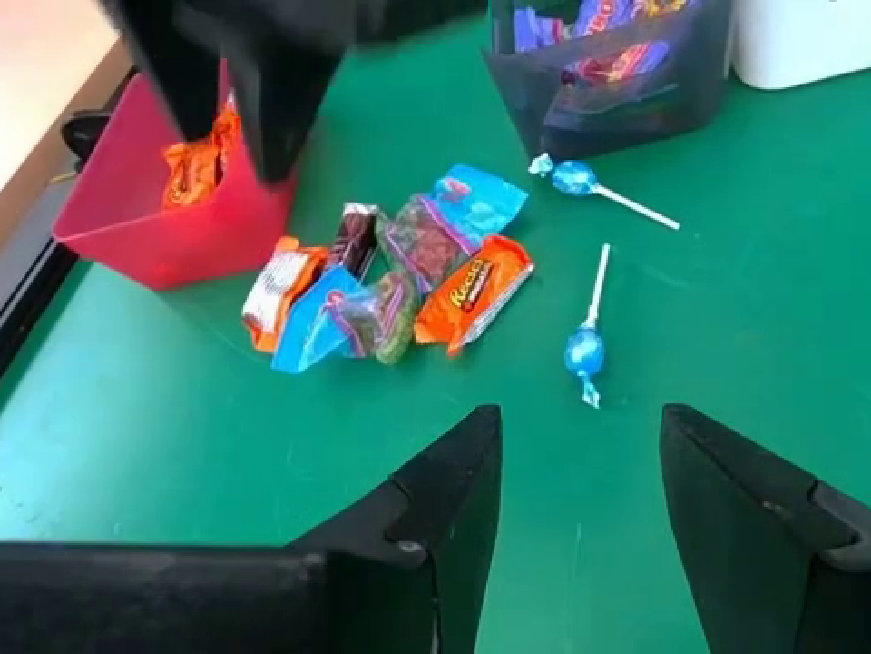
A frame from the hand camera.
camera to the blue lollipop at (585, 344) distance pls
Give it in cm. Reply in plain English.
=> The blue lollipop at (585, 344) appears at a camera distance of 27.6 centimeters.
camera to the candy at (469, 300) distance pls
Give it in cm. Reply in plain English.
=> The candy at (469, 300) appears at a camera distance of 30.7 centimeters.
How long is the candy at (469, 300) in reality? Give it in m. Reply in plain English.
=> A ruler laid along the candy at (469, 300) would read about 0.071 meters.
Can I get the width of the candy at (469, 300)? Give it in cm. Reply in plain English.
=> The estimated width of the candy at (469, 300) is 3.3 centimeters.
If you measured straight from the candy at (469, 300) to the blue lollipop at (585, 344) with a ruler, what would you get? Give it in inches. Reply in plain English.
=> The blue lollipop at (585, 344) lies at a distance from the candy at (469, 300) of about 2.7 inches.
